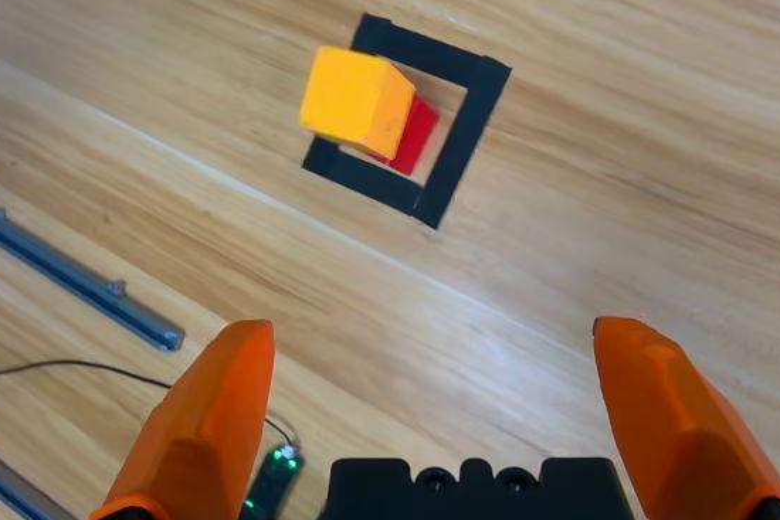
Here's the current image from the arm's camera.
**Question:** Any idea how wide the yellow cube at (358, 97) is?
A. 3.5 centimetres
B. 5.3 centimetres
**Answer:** B

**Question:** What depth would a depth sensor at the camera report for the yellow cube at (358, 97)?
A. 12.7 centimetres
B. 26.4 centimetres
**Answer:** B

